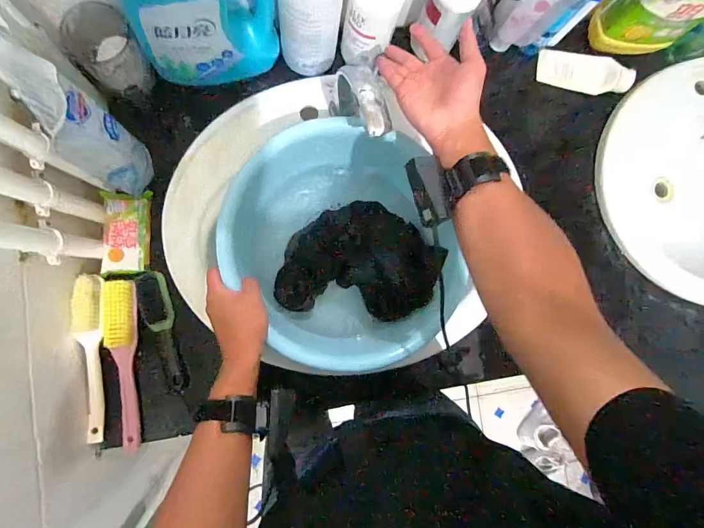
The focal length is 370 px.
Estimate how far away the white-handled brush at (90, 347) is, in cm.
49.9
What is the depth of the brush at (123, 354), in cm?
50.7
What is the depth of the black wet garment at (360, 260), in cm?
57.2
